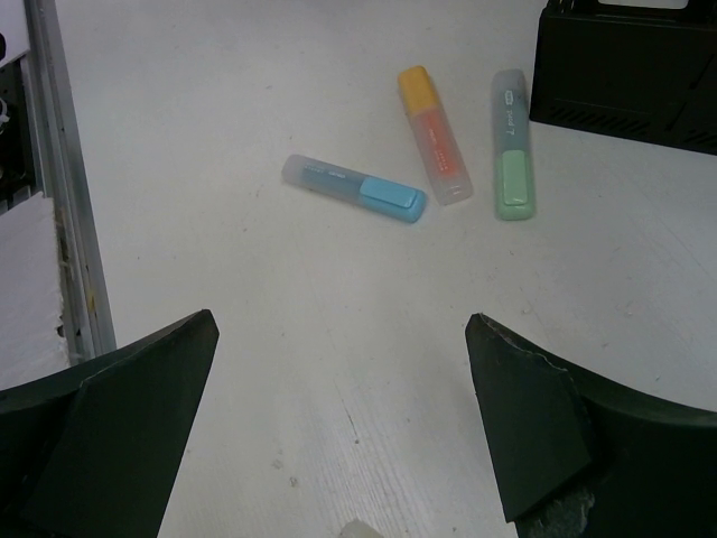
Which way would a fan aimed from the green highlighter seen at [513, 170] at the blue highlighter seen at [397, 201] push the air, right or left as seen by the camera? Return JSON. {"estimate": "left"}
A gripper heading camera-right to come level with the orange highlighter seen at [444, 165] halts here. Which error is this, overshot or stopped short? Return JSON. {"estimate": "stopped short"}
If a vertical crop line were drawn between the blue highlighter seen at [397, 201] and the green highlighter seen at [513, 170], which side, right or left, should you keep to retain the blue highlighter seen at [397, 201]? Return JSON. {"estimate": "left"}
